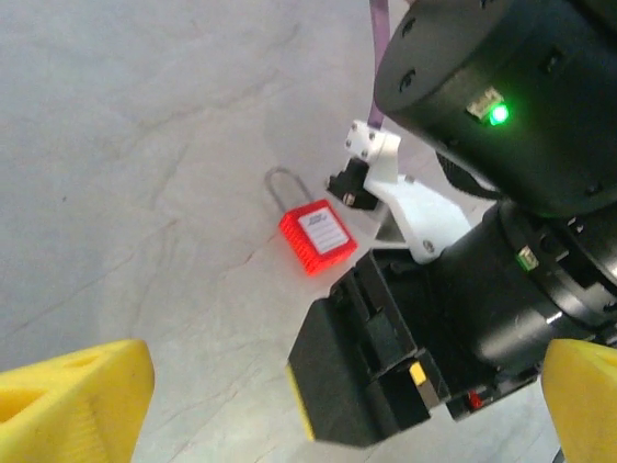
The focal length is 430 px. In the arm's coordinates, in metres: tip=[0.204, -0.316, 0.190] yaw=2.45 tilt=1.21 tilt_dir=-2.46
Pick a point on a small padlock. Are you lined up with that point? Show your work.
Small padlock: at (312, 227)
Where the gripper would land if lowered straight down: below the picture
Error right in the picture ≈ 0.046 m
Error up in the picture ≈ 0.151 m
Picture right, in the arm's axes = (cos(yaw), sin(yaw)) = (cos(2.45), sin(2.45)) = (-0.770, 0.638)
Picture up, in the arm's axes = (-sin(yaw), cos(yaw)) = (-0.638, -0.770)
Move = error right · picture right + error up · picture up = 0.046 · (-0.770, 0.638) + 0.151 · (-0.638, -0.770) = (-0.132, -0.087) m
Target = tip + move = (0.204, -0.316) + (-0.132, -0.087) = (0.072, -0.403) m
Length of the move = √((-0.132)² + (-0.087)²) = 0.158 m
Lined up (within 0.02 m)? 0.158 ≥ 0.02, so no
